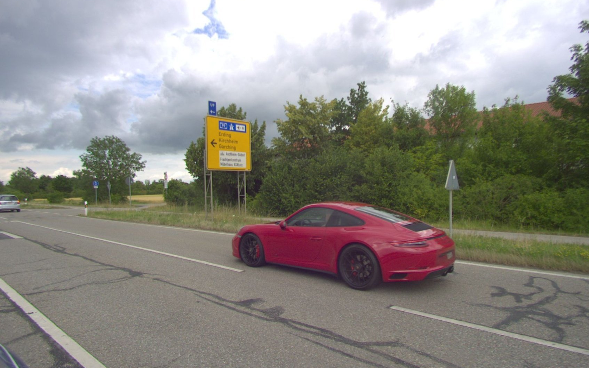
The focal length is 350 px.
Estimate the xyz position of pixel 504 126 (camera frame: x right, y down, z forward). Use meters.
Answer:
(10.03, -2.68, 16.79)

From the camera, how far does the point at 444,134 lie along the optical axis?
2142 cm

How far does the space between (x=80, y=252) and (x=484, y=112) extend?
58.8 ft

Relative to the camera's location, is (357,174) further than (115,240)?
Yes

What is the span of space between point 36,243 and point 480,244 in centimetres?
1161

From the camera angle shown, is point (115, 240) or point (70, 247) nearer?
point (70, 247)

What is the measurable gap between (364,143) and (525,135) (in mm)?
8800

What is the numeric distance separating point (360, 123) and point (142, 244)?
17724 mm

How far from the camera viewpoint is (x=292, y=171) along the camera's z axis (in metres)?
21.4

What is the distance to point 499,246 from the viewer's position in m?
4.39

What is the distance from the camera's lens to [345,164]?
19693 millimetres

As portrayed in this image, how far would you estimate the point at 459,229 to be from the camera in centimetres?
461

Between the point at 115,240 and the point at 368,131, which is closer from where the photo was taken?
the point at 115,240

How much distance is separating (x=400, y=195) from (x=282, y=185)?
7.44 metres

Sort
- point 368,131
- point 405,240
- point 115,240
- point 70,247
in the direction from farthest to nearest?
point 368,131
point 115,240
point 70,247
point 405,240

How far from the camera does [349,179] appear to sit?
1931cm

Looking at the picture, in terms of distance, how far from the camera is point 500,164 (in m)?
16.3

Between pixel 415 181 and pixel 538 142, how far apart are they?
5543 millimetres

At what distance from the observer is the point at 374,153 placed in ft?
70.5

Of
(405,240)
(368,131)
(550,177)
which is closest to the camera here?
(405,240)

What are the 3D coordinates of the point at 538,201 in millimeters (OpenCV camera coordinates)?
(9004, 643, 12923)

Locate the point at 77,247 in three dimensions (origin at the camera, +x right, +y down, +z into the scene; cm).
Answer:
(-593, 168, 938)

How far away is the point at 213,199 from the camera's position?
27.4m
